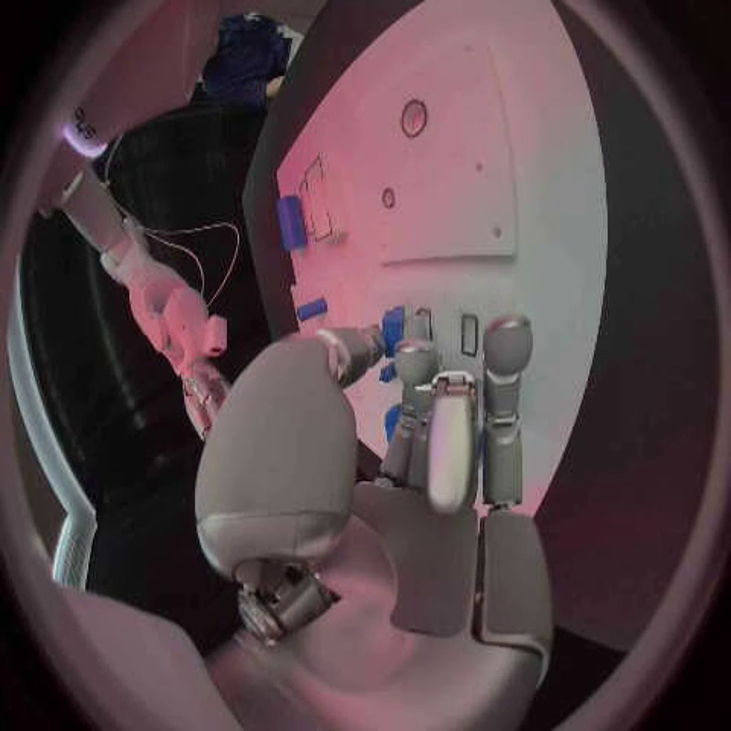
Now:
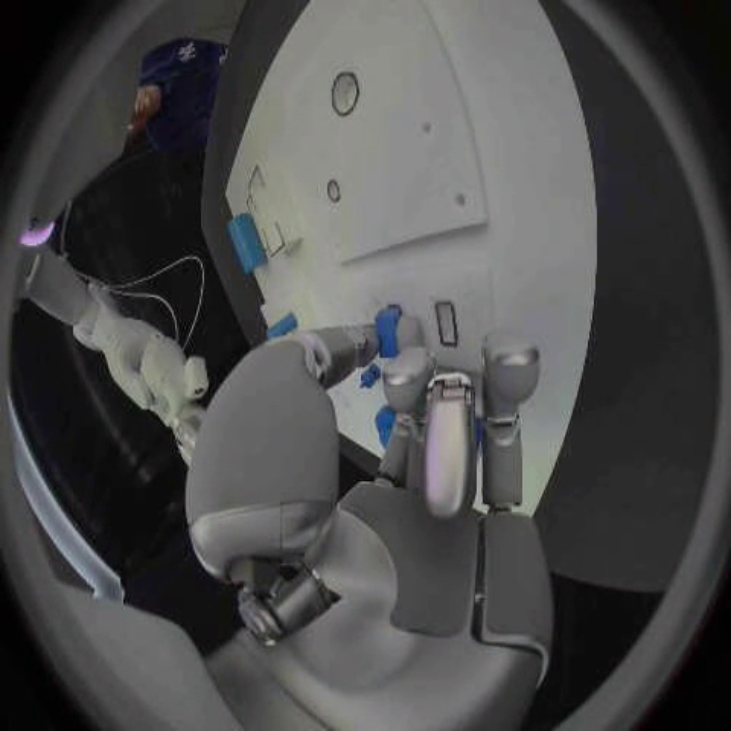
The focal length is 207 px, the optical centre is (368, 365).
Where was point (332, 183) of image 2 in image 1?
[388, 191]
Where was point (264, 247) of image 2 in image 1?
[308, 231]
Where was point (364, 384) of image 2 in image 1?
[382, 380]
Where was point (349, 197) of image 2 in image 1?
[403, 207]
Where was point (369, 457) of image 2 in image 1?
[369, 456]
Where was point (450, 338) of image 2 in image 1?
[470, 349]
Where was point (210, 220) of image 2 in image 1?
[254, 194]
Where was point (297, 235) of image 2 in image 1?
[345, 228]
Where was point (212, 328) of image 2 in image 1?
[234, 298]
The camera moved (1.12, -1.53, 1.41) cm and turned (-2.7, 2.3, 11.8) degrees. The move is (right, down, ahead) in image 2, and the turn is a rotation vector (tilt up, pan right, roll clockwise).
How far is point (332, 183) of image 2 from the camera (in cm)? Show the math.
Same point in image 1: (388, 191)
Lens distortion: too large to triangulate
Depth ≈ 11.5 cm
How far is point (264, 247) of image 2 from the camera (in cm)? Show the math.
Same point in image 1: (308, 231)
Lens distortion: too large to triangulate
Depth ≈ 22.0 cm
